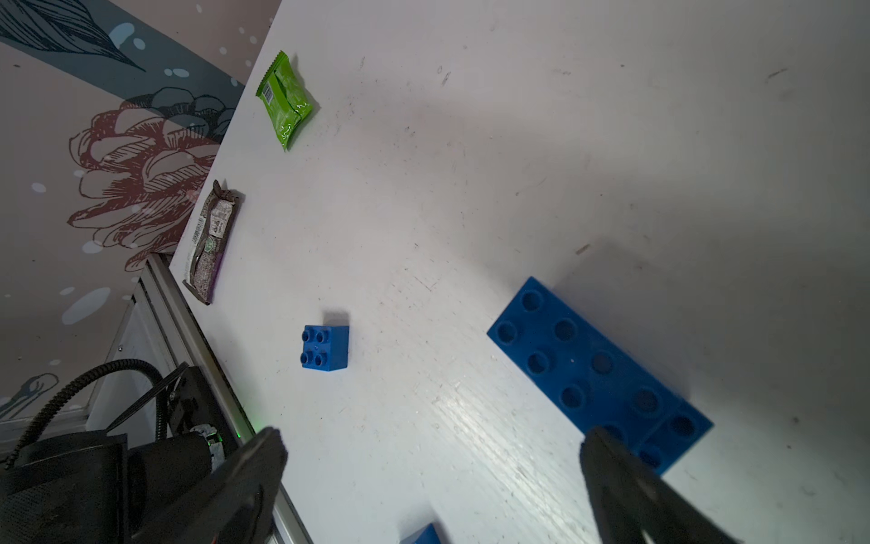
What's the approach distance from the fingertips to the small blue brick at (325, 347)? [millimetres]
124
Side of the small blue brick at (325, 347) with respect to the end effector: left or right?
left
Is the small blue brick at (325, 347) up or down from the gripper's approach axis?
down
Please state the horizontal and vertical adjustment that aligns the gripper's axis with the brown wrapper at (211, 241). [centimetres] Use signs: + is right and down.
[-25.3, 4.1]
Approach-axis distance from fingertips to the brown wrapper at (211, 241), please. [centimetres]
25.8
